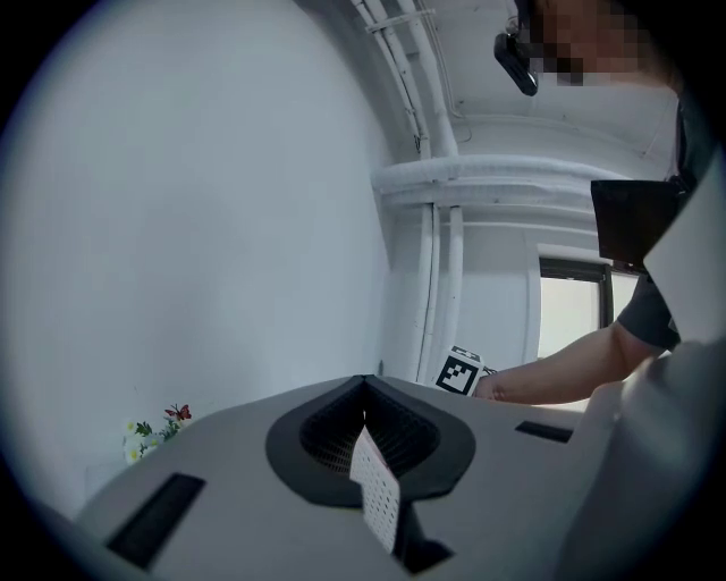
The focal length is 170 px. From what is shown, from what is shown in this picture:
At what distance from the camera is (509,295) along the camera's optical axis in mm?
989

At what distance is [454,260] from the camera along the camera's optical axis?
1013 mm

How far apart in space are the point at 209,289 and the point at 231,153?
1.209 ft

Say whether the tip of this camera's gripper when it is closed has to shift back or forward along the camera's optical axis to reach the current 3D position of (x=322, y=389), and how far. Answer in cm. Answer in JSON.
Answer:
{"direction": "back", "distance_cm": 2.1}

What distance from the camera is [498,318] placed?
1001mm

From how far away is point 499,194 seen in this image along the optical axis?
2.689ft

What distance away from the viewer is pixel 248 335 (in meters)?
0.433

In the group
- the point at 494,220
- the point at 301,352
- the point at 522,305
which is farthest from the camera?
the point at 494,220

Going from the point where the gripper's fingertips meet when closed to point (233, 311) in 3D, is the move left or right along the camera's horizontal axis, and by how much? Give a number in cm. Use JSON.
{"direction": "left", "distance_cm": 35.7}

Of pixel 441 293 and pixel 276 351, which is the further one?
pixel 441 293

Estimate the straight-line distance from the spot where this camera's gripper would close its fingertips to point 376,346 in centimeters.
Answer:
118.7

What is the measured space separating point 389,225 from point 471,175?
2.277 ft

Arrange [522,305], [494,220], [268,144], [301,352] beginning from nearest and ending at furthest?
[268,144], [301,352], [522,305], [494,220]

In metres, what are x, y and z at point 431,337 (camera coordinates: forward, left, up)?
(1.022, -0.427, -0.288)

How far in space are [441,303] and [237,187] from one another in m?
1.166

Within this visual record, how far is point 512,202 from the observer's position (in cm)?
83.8

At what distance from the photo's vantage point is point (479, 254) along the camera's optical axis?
1.122 m

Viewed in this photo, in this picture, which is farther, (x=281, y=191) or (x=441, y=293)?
(x=441, y=293)

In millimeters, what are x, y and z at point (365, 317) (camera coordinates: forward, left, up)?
(1066, -11, -158)

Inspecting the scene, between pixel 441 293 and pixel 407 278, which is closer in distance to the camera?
pixel 441 293

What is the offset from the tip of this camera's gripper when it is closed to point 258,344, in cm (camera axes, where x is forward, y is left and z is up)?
(34.9, 32.9, -10.5)

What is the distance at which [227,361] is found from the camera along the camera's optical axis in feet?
1.224

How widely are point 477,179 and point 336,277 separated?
3.463 ft

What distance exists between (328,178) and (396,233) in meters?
0.909

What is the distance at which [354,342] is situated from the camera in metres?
0.964

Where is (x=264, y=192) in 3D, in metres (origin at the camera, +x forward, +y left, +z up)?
(0.431, 0.298, 0.301)

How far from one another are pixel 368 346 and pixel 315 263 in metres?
0.703
